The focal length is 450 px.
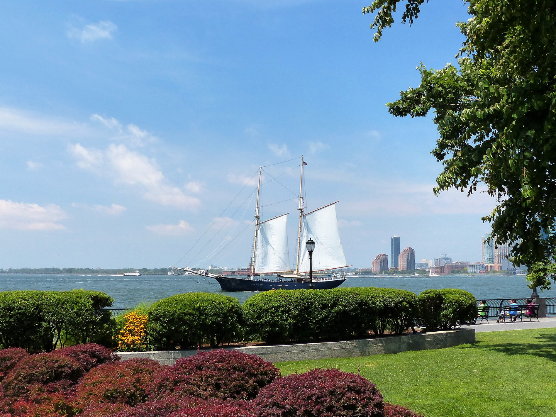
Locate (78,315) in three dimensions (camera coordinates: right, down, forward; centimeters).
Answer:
(-501, 270, 1144)

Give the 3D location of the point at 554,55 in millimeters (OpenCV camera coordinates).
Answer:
(3507, -1939, 5616)

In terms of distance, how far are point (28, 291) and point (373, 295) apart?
383 inches

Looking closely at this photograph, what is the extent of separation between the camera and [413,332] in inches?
555

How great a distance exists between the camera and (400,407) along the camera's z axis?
5457 mm

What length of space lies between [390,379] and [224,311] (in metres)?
4.62

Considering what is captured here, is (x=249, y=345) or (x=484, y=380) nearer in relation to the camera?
(x=484, y=380)

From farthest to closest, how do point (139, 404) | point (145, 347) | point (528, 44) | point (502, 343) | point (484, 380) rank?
point (502, 343)
point (145, 347)
point (484, 380)
point (528, 44)
point (139, 404)

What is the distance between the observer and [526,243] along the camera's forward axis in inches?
269

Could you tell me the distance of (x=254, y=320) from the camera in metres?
12.3

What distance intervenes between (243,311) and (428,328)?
21.1ft

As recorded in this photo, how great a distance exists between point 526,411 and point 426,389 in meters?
1.79

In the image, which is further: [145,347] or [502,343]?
[502,343]

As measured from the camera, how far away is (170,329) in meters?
11.7

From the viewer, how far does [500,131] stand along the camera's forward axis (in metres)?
6.62

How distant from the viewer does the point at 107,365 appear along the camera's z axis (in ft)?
24.7

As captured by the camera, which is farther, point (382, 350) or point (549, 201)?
point (382, 350)

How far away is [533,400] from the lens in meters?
7.72

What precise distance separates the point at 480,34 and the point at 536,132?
459 centimetres

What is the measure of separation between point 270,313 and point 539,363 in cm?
679

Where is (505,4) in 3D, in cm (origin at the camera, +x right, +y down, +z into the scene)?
(293, -262, 572)

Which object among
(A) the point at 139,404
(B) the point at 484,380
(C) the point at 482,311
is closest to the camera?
(A) the point at 139,404

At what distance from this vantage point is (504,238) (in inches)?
277
